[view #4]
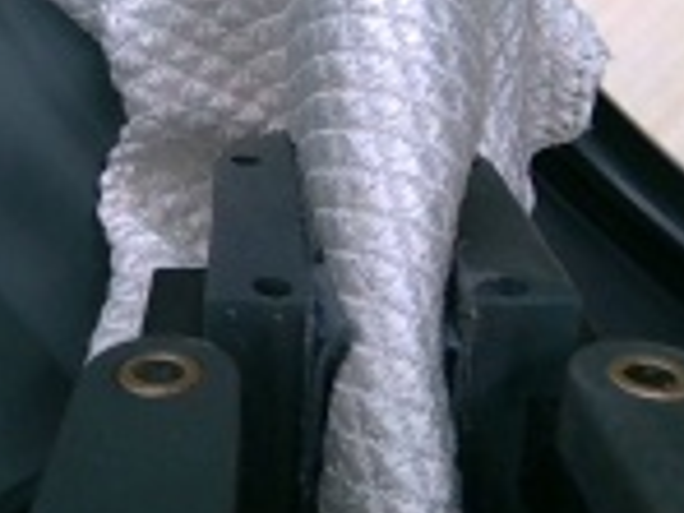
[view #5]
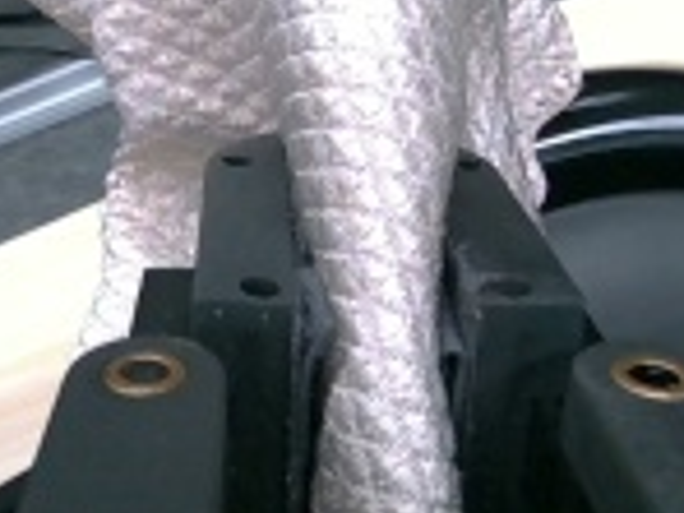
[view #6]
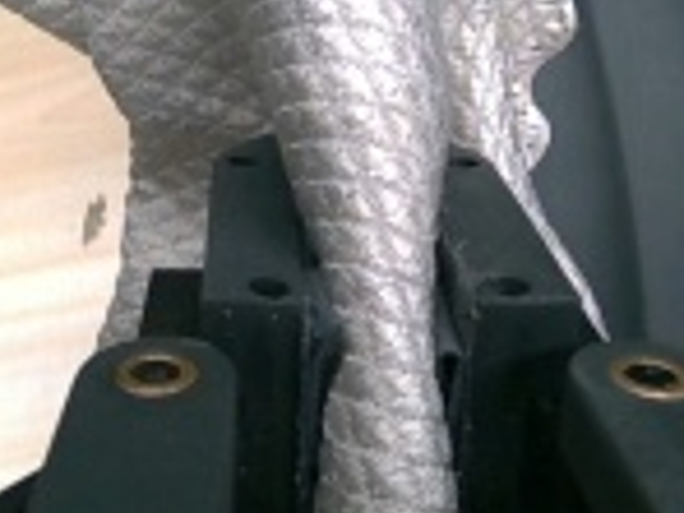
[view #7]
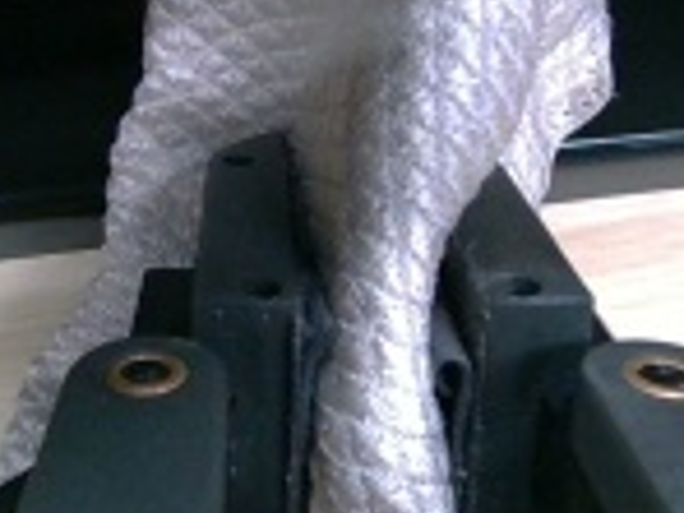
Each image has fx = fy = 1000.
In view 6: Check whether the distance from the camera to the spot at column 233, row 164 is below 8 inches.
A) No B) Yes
B
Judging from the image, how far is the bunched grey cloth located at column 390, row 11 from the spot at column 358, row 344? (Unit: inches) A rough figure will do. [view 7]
1 inch
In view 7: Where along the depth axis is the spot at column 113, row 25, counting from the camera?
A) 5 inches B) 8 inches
A
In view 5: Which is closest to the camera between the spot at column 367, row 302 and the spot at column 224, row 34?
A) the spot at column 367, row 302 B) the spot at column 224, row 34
A
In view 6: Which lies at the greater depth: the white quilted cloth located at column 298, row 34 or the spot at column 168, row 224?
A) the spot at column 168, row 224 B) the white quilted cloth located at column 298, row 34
A
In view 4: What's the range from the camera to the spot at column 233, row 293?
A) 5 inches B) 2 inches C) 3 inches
C
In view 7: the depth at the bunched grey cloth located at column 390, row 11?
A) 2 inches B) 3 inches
B
